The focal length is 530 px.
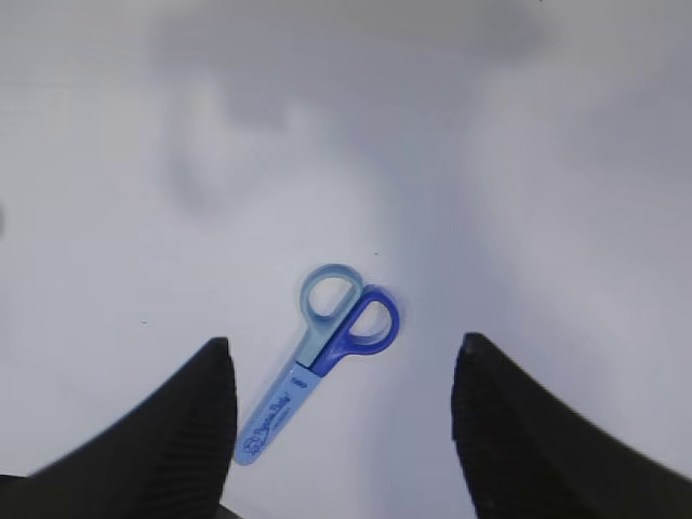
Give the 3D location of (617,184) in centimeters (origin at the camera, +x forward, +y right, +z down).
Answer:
(26.4, 13.3, -2.7)

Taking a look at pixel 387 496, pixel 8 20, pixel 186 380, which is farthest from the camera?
pixel 387 496

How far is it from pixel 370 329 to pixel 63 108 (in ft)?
0.589

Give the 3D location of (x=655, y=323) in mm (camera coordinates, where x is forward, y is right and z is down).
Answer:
(284, 163, 45)

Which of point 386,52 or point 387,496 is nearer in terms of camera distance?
point 386,52

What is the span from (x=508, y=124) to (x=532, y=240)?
59mm

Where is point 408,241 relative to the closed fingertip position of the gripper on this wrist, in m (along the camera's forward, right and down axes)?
(0.145, 0.031, -0.024)

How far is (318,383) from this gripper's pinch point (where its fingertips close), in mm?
163

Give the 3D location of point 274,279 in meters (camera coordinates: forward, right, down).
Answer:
(0.268, -0.038, 0.020)

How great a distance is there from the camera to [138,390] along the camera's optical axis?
28.1 cm

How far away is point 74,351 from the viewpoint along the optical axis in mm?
273

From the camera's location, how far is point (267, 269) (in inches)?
10.49

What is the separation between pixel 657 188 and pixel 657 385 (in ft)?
0.361

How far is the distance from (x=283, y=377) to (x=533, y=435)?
0.211m

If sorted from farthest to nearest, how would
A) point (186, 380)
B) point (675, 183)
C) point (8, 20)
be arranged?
point (675, 183), point (8, 20), point (186, 380)

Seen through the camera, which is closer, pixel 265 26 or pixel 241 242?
pixel 265 26

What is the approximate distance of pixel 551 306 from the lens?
27.8 cm

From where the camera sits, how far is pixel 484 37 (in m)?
0.245

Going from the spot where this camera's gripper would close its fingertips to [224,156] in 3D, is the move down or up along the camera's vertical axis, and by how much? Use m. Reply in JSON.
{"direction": "up", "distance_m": 0.065}

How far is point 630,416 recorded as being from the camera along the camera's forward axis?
0.976 feet

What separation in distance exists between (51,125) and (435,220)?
185 mm

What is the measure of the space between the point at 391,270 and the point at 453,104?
8.7cm

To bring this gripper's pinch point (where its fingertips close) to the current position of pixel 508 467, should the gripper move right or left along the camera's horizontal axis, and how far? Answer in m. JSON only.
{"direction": "right", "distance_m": 0.027}

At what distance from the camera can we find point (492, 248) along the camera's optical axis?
10.59 inches

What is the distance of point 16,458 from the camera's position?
288mm

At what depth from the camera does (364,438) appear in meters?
0.294

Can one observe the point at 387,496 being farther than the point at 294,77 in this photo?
Yes
